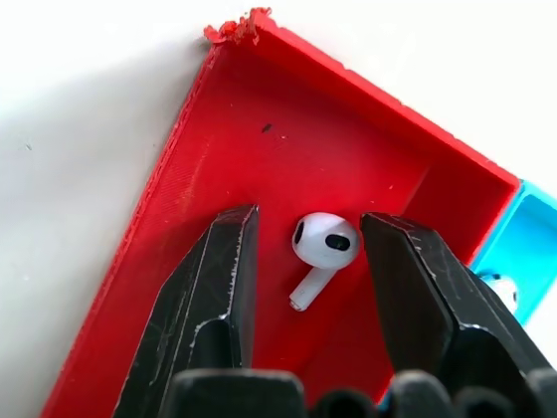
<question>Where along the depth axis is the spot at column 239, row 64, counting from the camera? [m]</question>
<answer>~0.095m</answer>
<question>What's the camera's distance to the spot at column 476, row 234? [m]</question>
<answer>~0.093m</answer>
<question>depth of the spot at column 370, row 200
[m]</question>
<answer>~0.116m</answer>
